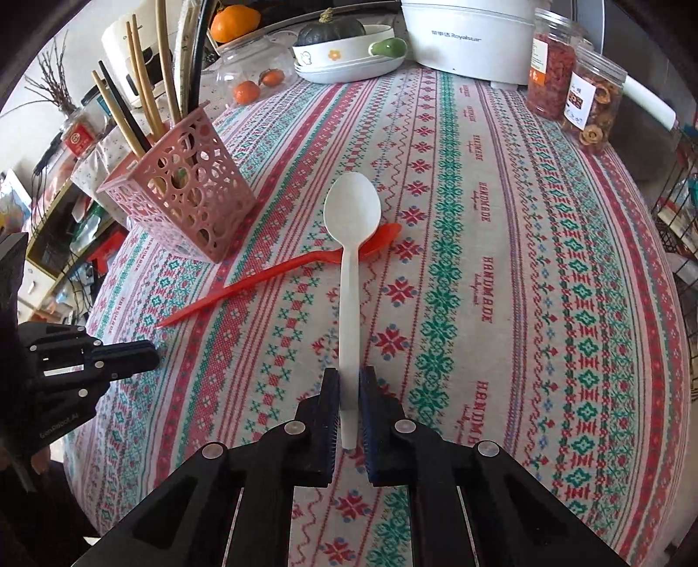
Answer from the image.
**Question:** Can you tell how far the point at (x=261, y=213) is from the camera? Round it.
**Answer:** 19 cm

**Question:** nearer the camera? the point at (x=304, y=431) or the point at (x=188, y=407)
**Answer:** the point at (x=304, y=431)

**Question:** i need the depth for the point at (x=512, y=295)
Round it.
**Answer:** 13 cm

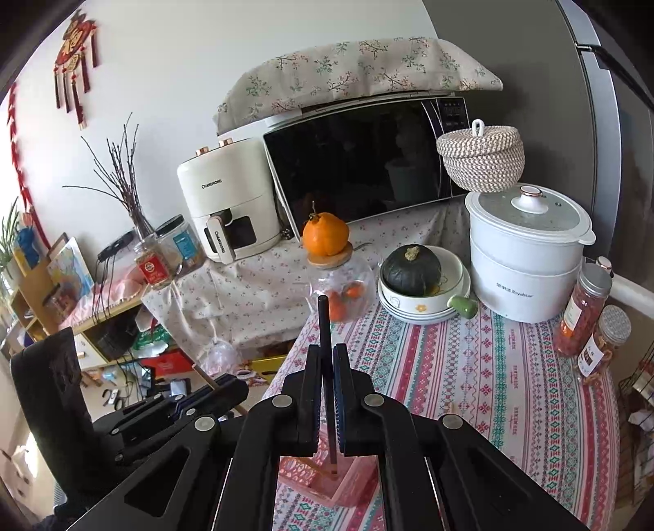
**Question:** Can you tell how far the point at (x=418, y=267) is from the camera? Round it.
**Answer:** 39 cm

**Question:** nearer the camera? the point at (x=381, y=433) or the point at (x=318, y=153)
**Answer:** the point at (x=381, y=433)

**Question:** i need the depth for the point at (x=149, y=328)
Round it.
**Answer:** 74 cm

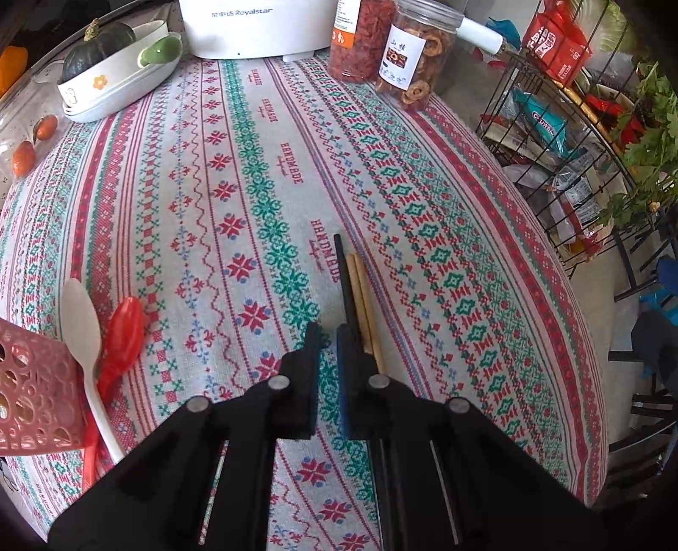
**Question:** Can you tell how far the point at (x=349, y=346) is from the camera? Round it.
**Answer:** 10 cm

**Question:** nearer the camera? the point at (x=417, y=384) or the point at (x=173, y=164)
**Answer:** the point at (x=417, y=384)

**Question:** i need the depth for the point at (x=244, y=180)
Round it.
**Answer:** 16 cm

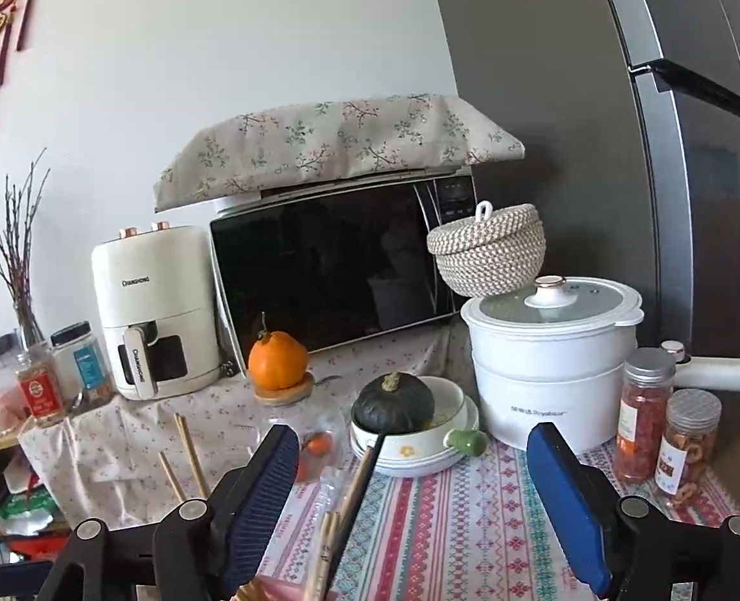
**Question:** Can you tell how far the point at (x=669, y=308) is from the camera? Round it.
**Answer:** 49 cm

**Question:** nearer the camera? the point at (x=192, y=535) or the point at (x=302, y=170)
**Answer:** the point at (x=192, y=535)

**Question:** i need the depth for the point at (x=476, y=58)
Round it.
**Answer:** 80 cm

